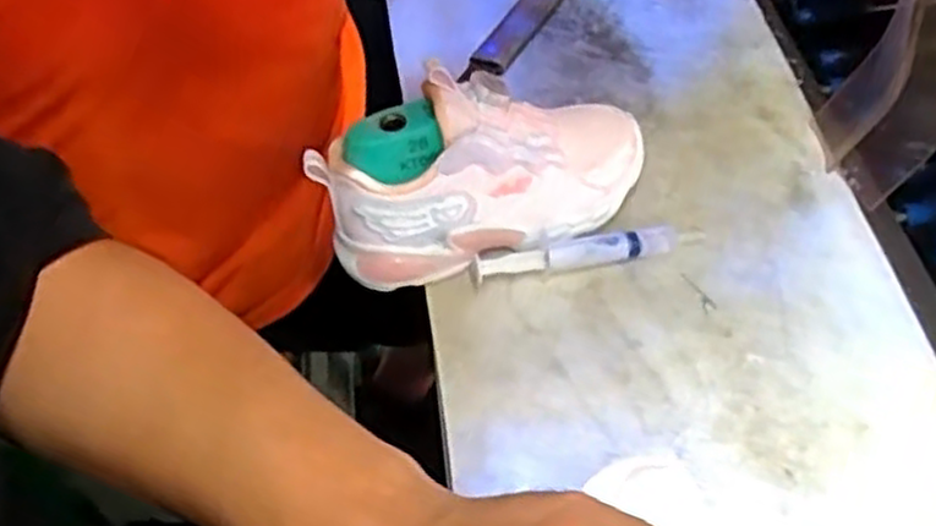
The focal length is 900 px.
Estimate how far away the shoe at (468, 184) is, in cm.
52.1
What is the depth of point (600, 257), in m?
0.525
